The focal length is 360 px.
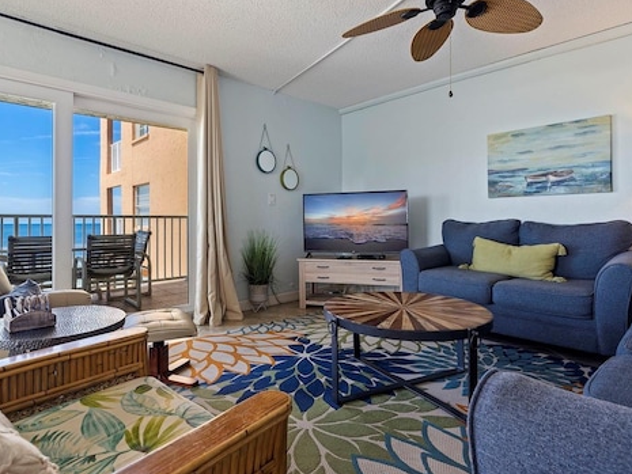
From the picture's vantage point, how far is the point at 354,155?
4801 millimetres

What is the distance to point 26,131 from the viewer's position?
268 centimetres

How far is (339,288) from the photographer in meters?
4.48

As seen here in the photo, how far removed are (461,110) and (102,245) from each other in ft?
12.9

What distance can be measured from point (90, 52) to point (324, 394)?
3.09 meters

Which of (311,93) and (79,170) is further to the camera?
(311,93)

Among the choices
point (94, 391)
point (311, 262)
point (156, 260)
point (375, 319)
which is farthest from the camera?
point (156, 260)

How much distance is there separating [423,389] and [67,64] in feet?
11.2

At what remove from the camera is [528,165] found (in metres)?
3.42

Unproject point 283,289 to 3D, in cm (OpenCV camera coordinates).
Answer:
(-41, 62, 426)

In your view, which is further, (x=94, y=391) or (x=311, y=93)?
(x=311, y=93)

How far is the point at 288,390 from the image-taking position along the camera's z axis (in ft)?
6.66

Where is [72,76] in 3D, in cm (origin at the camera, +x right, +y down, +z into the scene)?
(-192, -127, 261)

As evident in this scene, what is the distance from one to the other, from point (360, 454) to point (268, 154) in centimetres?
321

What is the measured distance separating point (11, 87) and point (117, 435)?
271 centimetres

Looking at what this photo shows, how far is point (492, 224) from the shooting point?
341 cm

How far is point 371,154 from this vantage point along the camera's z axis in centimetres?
461

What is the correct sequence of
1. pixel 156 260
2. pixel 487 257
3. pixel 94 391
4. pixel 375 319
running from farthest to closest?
1. pixel 156 260
2. pixel 487 257
3. pixel 375 319
4. pixel 94 391

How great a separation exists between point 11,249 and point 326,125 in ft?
12.0

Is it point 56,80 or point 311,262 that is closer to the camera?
point 56,80

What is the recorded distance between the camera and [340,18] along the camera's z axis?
2527mm

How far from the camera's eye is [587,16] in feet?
8.77

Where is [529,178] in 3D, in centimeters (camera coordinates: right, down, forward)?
(195, -55, 342)
